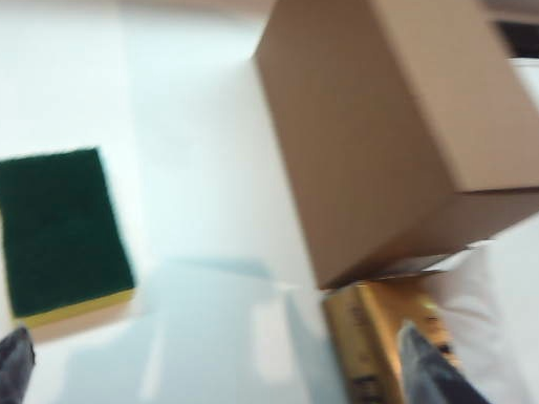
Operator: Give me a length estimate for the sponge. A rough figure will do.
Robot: 10 centimeters.
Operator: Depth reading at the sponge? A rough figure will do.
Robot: 28 centimeters.
